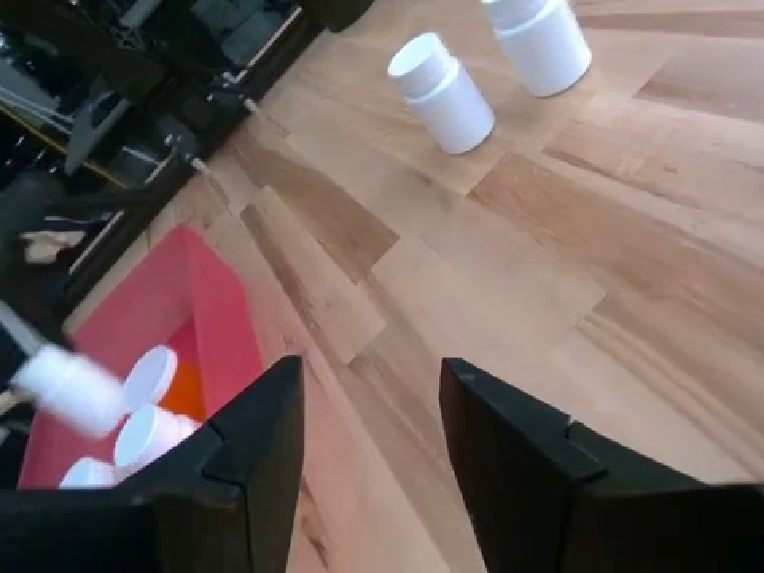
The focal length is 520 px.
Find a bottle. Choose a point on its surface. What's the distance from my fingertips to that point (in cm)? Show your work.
Where the fingertips would meet: at (379, 373), depth ≈ 10.9 cm
Bottle: at (443, 97), depth ≈ 32.0 cm
Ahead = object depth − fingertip depth = 32.0 − 10.9 = 21.1 cm
Right of the fingertips ≈ 6.1 cm
Down from the fingertips ≈ -13.6 cm
Distance = √(ahead² + right² + down²) = √(21.1² + 6.1² + (-13.6)²) = 25.8 cm
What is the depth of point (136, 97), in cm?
62.8
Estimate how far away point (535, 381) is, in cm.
22.5
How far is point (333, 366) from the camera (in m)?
0.317
